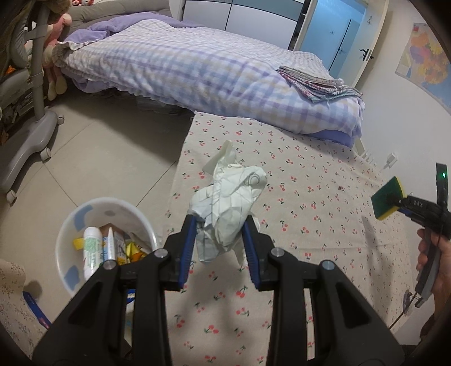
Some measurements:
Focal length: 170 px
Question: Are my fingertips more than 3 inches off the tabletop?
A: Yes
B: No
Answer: A

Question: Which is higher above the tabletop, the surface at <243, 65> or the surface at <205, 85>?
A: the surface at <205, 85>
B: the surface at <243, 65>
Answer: B

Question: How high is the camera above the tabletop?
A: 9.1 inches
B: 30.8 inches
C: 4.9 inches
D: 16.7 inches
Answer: A

